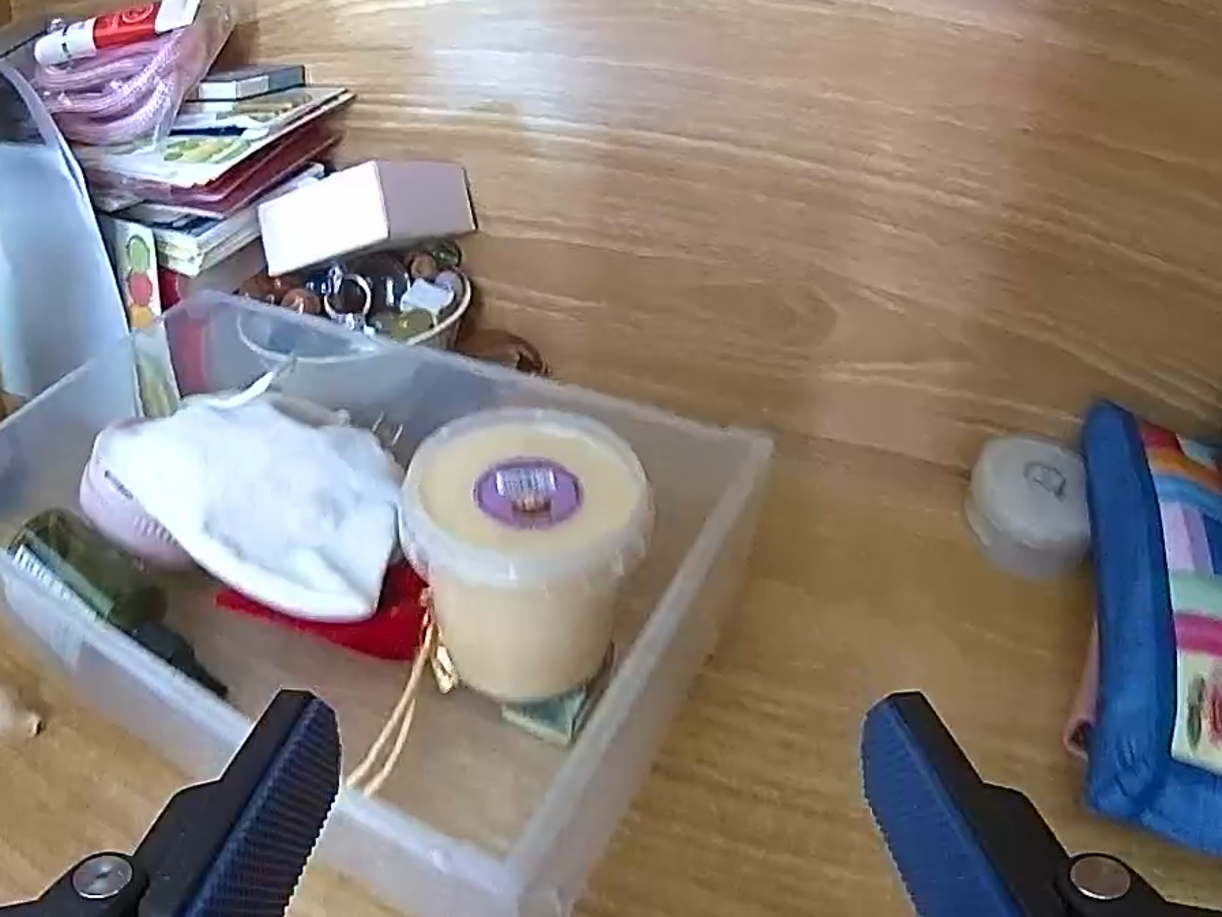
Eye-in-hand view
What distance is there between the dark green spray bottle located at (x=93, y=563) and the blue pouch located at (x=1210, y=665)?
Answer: 36cm
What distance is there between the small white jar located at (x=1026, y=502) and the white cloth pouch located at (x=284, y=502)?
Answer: 29cm
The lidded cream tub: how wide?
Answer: 6cm
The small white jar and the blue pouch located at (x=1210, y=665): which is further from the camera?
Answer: the small white jar
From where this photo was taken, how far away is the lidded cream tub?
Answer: 21cm
